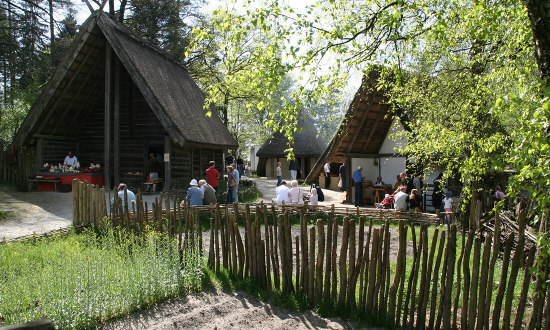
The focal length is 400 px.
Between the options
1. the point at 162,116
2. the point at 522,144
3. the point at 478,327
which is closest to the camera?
the point at 522,144

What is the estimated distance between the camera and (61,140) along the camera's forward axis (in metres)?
16.2

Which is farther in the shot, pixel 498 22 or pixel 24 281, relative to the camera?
pixel 498 22

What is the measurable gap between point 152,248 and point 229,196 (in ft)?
23.7

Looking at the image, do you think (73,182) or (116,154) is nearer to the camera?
(73,182)

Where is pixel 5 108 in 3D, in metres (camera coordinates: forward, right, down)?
(20.45, -13.77, -2.88)

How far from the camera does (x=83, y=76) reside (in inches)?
588

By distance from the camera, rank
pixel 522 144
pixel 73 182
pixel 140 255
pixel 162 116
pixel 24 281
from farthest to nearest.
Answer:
pixel 162 116 → pixel 73 182 → pixel 140 255 → pixel 24 281 → pixel 522 144

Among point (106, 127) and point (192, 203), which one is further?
point (106, 127)

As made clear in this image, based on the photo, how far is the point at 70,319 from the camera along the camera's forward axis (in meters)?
4.02

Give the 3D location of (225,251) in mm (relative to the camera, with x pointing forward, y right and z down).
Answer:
(5855, -721, 1270)

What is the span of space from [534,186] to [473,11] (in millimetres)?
2474

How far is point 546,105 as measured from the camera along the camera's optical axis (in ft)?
6.82

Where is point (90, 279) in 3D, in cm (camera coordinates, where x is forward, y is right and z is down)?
(467, -215, 133)

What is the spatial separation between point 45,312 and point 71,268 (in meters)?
0.67

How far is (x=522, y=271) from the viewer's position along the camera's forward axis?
231 inches

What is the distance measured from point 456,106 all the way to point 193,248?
5.67 metres

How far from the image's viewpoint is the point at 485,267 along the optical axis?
3.74 m

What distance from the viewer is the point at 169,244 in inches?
235

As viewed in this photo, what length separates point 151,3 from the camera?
2358 cm

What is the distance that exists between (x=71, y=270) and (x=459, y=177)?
9643mm

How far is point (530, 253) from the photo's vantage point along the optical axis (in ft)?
11.4

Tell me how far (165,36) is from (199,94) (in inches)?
249
